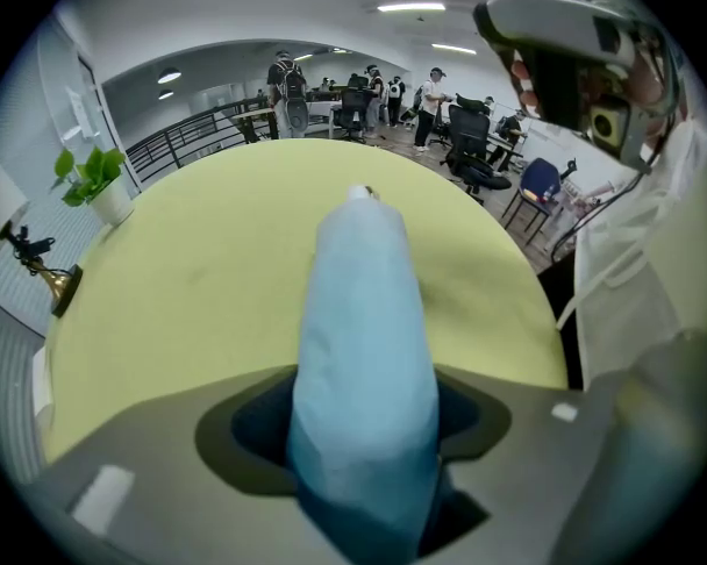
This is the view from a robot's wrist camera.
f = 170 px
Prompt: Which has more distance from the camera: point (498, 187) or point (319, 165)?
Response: Point (498, 187).

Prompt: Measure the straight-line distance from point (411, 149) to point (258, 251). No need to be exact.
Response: 151 inches.

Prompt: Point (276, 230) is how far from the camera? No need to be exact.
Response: 7 inches.

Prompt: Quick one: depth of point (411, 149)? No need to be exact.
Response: 109 inches.

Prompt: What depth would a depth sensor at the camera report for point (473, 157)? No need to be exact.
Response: 46 inches.

